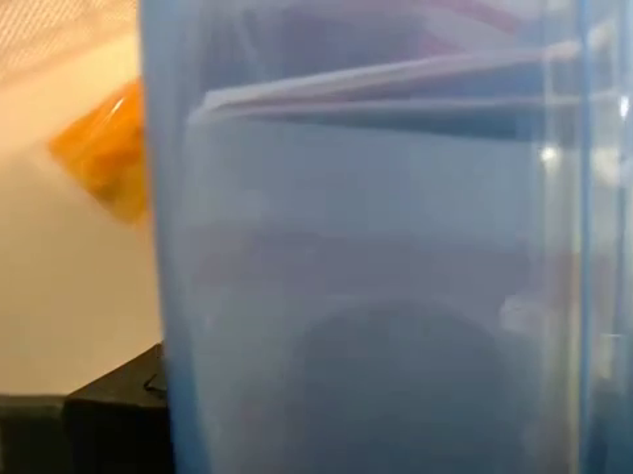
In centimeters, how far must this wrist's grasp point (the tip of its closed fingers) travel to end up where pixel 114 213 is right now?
12.3

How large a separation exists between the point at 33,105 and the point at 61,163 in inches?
0.99

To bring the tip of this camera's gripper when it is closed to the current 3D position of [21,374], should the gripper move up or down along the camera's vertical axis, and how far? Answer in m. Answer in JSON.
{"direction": "down", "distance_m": 0.036}

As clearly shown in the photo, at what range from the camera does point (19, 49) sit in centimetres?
16.4

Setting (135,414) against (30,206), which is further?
(30,206)

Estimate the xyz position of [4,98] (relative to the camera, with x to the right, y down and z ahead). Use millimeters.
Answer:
(-125, -56, 167)

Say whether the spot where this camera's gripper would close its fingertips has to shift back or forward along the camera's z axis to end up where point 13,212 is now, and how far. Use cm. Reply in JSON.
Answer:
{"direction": "forward", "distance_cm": 6.0}

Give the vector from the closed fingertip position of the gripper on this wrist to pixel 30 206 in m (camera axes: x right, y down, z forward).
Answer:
(-0.125, -0.033, 0.062)

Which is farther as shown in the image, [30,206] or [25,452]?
[30,206]

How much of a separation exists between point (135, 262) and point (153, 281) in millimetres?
11

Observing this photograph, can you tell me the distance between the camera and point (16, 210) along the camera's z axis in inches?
6.69

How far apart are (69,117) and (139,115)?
28 millimetres

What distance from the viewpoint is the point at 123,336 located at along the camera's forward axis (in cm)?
18.4

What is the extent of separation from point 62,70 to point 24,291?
0.304 feet

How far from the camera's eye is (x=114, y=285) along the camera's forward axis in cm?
18.3

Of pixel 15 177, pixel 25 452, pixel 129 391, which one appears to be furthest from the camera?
pixel 15 177

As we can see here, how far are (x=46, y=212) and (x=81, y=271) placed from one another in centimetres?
2.8

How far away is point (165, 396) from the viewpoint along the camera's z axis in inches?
2.40

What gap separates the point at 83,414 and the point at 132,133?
0.536 ft

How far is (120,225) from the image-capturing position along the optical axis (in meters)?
0.183

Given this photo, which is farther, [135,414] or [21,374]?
[21,374]

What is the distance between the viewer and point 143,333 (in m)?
0.187

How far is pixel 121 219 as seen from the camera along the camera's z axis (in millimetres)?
183

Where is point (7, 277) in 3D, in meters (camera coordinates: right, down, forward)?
(-0.125, 0.016, 0.169)

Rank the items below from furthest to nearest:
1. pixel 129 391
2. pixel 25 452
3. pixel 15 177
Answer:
pixel 15 177, pixel 129 391, pixel 25 452

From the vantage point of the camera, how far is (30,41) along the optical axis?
16.5 centimetres

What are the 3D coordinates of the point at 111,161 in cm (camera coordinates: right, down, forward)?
(-8.8, -3.2, 18.0)
